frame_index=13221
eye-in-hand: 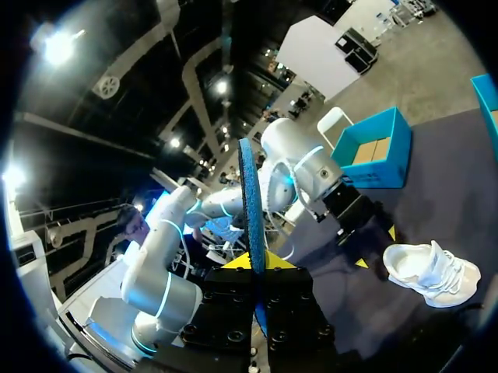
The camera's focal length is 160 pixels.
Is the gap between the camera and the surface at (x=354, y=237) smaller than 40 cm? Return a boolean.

false

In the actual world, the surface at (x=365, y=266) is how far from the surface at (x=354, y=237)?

14 cm

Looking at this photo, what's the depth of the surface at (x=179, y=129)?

588 cm

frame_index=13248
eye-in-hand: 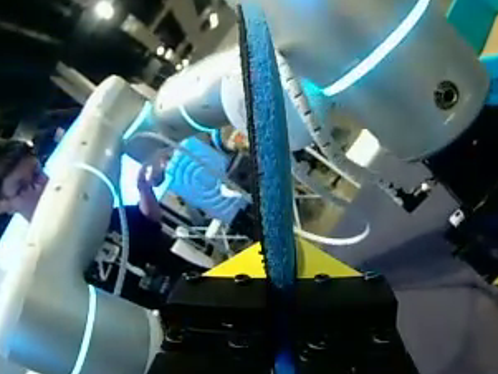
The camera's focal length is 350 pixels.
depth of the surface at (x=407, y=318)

55 cm

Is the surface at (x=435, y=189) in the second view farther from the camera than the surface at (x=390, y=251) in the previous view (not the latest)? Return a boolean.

true

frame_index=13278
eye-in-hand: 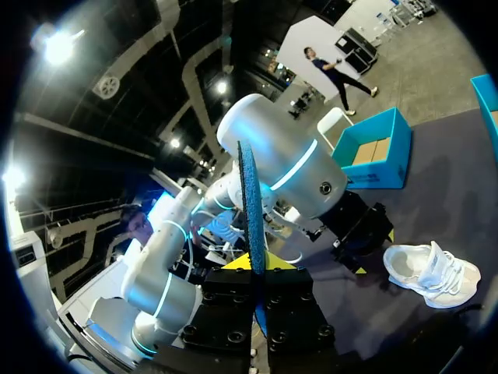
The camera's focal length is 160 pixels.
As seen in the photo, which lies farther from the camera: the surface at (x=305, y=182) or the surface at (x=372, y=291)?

the surface at (x=372, y=291)

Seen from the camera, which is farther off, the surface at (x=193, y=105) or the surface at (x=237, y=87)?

the surface at (x=237, y=87)

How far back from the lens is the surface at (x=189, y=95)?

509 cm

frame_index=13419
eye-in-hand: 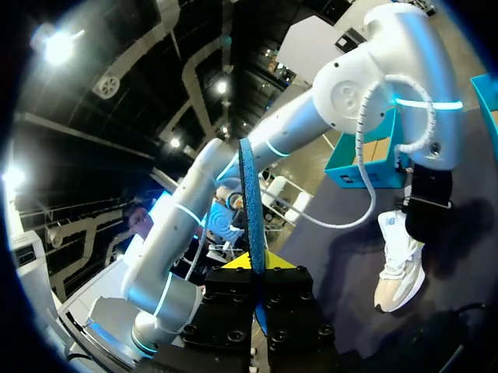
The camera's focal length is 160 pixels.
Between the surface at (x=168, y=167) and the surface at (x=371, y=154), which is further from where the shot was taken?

the surface at (x=168, y=167)

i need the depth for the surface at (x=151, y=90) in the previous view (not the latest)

358 cm

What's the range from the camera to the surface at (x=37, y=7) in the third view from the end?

465 cm

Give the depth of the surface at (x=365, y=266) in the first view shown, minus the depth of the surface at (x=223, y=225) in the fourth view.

-271 cm

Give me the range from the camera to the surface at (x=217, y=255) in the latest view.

414 cm

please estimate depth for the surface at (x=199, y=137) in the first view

702 cm

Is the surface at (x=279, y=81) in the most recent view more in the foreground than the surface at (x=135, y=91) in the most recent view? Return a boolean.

false

